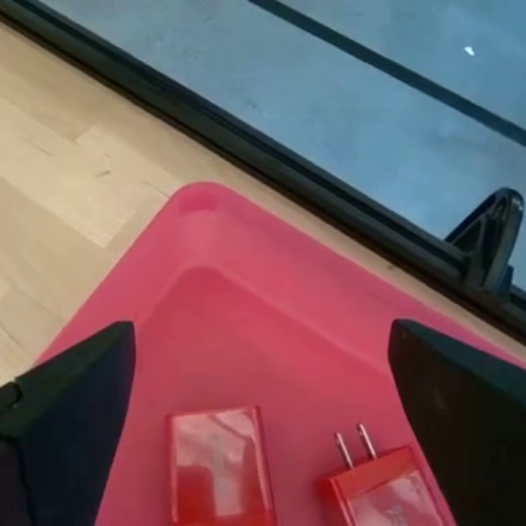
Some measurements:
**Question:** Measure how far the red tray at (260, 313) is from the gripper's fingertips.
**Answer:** Roughly 164 mm.

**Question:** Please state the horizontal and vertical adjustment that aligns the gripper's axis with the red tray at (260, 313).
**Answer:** 10 mm to the right; 67 mm down.

